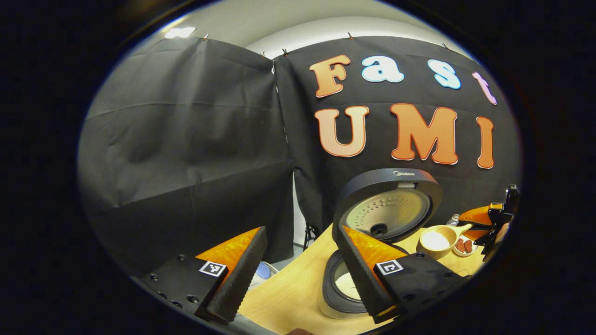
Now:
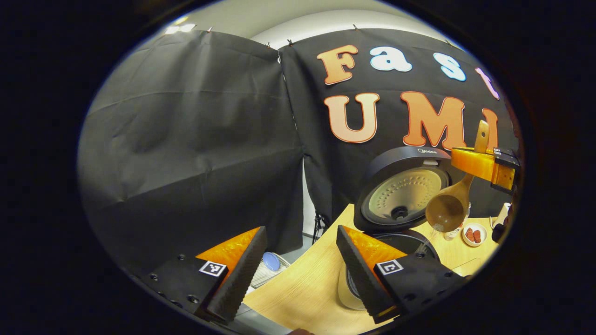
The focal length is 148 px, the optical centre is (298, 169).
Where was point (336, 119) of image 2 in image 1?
[326, 133]
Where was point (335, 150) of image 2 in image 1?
[325, 163]
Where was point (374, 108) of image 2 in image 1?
[363, 121]
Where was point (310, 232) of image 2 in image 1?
[300, 242]
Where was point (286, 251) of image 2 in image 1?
[277, 260]
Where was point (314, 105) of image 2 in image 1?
[306, 118]
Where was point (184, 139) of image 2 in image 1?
[176, 152]
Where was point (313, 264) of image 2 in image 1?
[297, 274]
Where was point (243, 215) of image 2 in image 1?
[232, 226]
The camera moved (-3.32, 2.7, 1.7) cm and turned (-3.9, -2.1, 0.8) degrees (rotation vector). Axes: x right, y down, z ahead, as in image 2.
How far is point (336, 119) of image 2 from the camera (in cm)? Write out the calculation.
Same point in image 1: (326, 133)
Lens distortion: too large to triangulate
Depth by eye ~ 86.1 cm
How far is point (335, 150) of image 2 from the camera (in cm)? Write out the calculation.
Same point in image 1: (325, 163)
Lens distortion: small
With the camera's turn undone = (325, 163) rotated by (3.9, 2.1, -0.8) degrees = (331, 152)
Shift in x = 331 - 335 = -4 px, too small to triangulate
Depth by eye ~ 96.3 cm
